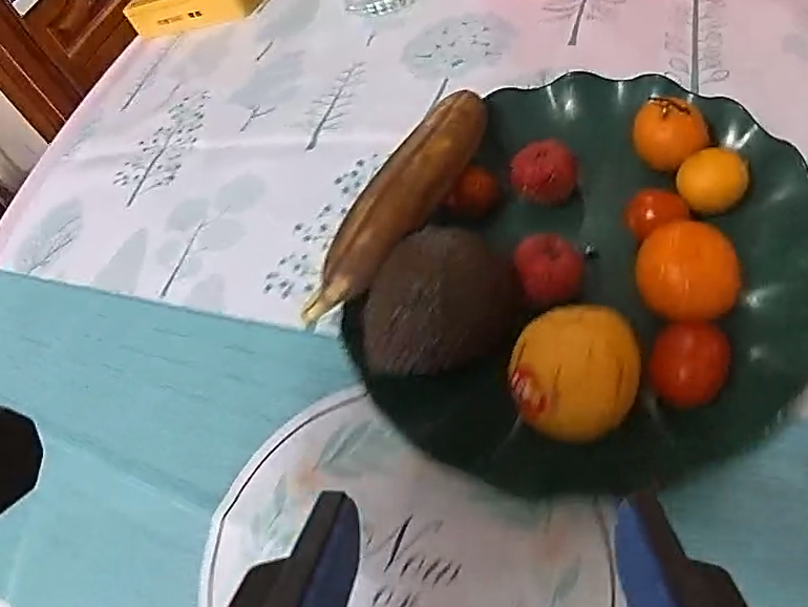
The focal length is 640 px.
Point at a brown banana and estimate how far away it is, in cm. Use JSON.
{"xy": [405, 192], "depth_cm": 28.9}
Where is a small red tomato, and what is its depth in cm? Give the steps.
Position in the image: (690, 353)
Edges: (688, 321), (688, 407)
Apparent size = 407 − 321 = 86 px
Physical size ≈ 3.5 cm
Depth = focal length × physical size ÷ apparent size = 640 × 3.5 ÷ 86 = 26.0 cm
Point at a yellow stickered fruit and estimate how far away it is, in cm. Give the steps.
Position in the image: (574, 372)
Edges: (574, 305), (574, 442)
Apparent size = 442 − 305 = 137 px
Physical size ≈ 5.3 cm
Depth = focal length × physical size ÷ apparent size = 640 × 5.3 ÷ 137 = 24.8 cm
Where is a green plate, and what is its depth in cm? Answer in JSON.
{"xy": [784, 230], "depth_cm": 28.0}
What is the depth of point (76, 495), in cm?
32.9
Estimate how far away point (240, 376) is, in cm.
33.8
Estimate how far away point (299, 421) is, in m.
0.315
